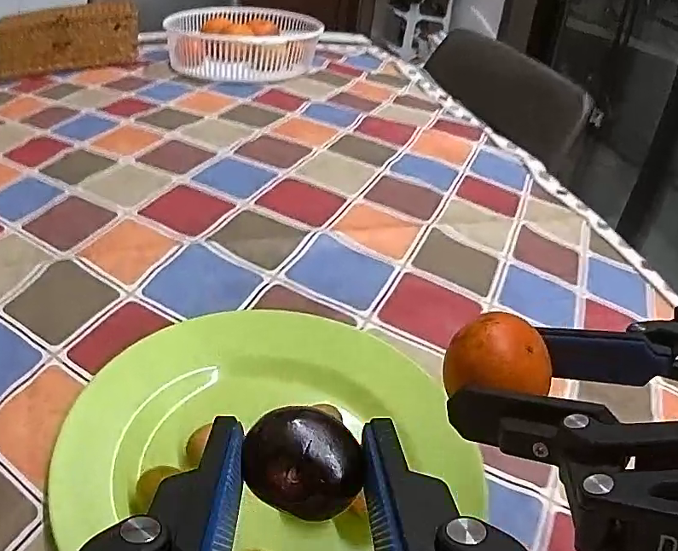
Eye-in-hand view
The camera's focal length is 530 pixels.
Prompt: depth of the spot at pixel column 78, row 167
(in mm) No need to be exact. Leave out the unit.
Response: 484

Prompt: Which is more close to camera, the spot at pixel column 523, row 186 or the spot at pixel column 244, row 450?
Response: spot at pixel column 244, row 450

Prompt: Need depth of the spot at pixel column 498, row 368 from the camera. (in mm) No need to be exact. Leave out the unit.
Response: 157

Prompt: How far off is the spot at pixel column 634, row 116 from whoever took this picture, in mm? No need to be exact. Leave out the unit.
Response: 1411

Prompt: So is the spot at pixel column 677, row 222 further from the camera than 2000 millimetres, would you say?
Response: no

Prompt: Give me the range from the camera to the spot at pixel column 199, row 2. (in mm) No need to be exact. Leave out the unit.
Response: 1076

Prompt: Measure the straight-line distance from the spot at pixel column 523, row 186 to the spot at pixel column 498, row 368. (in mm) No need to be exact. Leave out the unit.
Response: 483

